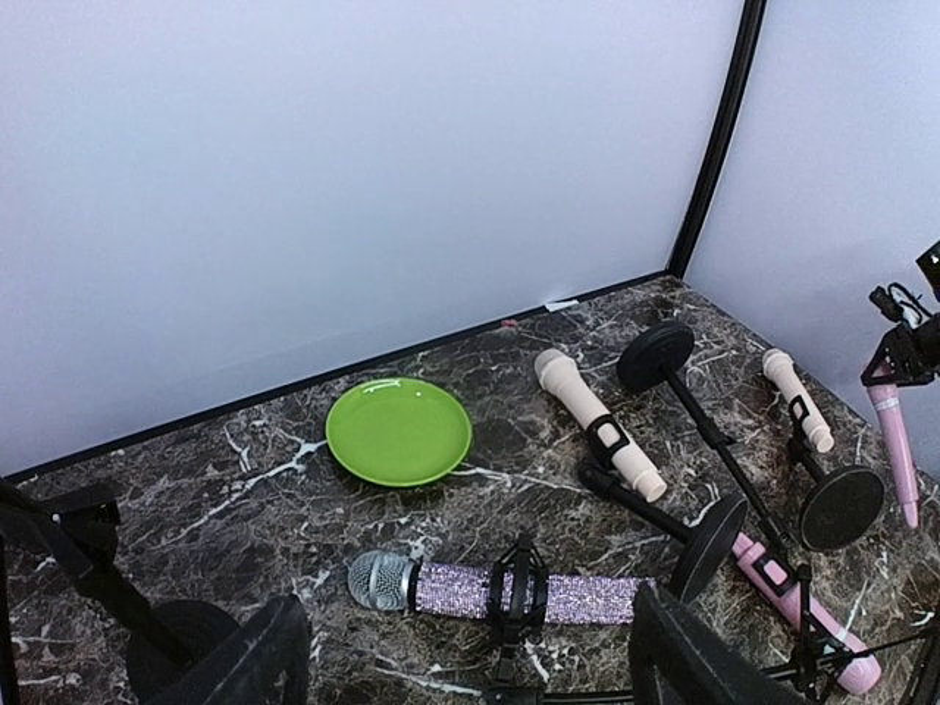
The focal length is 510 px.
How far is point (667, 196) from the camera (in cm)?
82.3
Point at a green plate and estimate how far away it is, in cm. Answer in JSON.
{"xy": [400, 432], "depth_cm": 52.4}
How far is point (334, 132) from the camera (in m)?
0.45
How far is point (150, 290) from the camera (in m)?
0.43
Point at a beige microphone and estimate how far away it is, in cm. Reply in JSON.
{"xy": [779, 363], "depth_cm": 64.9}
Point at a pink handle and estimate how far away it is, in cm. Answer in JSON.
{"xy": [883, 395], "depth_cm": 47.5}
